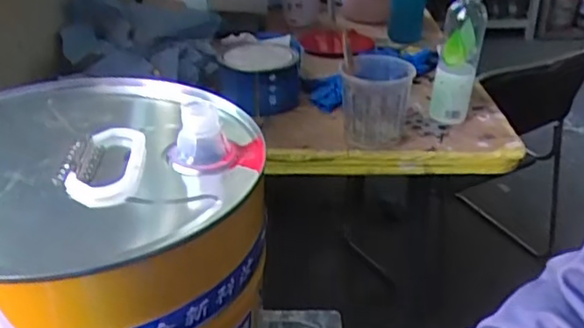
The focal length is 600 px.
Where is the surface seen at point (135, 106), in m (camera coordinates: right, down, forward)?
(-0.128, -0.047, 0.490)

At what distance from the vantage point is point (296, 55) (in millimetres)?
1082

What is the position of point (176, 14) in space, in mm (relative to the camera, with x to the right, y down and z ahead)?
(-232, -301, 1207)

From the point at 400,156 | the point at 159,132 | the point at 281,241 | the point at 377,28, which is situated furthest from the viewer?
the point at 281,241

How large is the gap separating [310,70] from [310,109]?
0.716 ft

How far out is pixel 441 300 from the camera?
6.713 feet

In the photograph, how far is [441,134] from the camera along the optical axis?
923mm

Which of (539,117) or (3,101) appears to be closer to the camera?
(3,101)

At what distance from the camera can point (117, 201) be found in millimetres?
370

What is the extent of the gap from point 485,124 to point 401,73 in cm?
15.9

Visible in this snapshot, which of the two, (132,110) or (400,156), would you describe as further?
(400,156)

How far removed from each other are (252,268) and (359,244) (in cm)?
172.2

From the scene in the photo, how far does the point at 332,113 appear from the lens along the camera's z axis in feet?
3.335

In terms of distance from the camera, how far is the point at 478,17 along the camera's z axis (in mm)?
914

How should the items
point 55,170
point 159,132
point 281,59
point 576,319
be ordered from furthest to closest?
point 281,59 > point 159,132 > point 55,170 > point 576,319

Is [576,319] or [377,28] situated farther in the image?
[377,28]

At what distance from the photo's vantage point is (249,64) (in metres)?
1.012

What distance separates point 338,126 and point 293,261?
116.5cm

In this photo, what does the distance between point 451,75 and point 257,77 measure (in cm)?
31.4

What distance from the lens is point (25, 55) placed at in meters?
0.976

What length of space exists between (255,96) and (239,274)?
66.3cm

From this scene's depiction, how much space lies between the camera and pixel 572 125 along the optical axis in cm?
263.9

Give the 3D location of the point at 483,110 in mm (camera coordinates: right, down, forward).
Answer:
(319, -88, 996)
